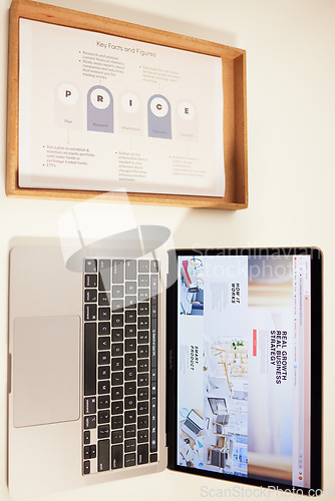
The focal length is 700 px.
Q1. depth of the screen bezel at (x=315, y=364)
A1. 83.9 cm.

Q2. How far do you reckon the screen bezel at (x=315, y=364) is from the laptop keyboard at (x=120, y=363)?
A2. 26.1 cm.

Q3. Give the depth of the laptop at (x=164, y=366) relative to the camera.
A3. 95.9 cm.

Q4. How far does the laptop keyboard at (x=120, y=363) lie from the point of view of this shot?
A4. 94.1 cm.

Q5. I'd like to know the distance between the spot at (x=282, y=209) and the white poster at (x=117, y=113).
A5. 29.5 cm.

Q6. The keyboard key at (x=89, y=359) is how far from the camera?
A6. 92.7 cm.

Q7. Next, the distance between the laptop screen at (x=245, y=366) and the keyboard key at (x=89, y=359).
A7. 20.7 cm.

